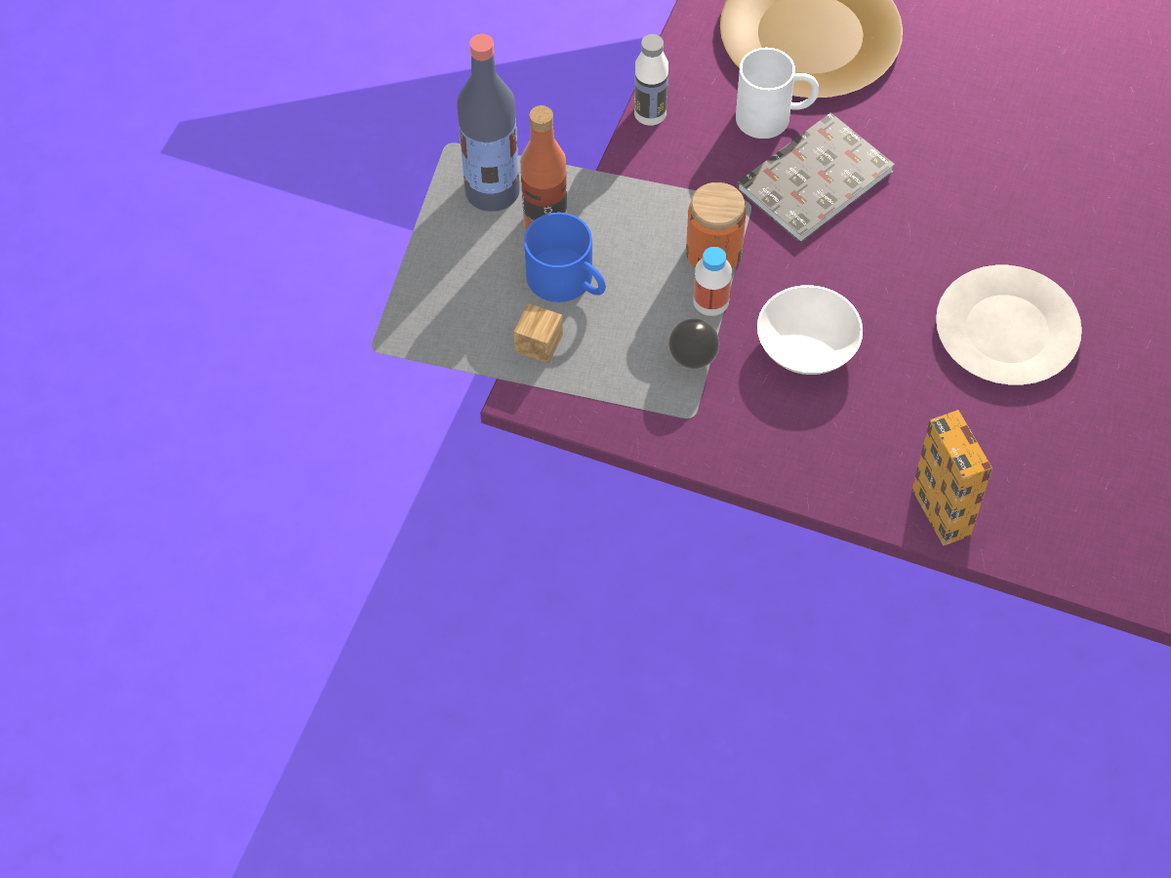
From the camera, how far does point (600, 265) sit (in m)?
2.84

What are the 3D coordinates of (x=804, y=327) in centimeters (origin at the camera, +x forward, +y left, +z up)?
(278.2, -29.0, 14.8)

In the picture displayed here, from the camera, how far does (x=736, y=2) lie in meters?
3.06

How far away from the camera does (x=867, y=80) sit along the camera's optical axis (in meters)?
2.98

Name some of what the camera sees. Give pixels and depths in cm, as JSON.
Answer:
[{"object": "mug", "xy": [768, 93], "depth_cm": 286.7}, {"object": "bottle", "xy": [712, 282], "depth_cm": 273.3}]

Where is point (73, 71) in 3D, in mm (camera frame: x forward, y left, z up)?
(4168, 1016, 729)

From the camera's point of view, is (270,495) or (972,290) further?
(270,495)

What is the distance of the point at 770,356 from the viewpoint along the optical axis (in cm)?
271.9

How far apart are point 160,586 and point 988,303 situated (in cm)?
154.4

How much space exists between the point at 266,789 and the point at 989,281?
4.700 ft

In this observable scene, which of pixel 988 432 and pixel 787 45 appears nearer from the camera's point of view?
pixel 988 432

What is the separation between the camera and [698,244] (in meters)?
2.78

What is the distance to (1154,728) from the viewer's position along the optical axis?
3433 mm

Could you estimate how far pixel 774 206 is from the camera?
2868 millimetres

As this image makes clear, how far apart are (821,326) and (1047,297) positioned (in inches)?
12.04

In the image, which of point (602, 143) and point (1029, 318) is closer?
point (1029, 318)

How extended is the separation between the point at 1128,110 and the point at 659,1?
1.48m

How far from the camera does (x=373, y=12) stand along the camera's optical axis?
13.919 feet
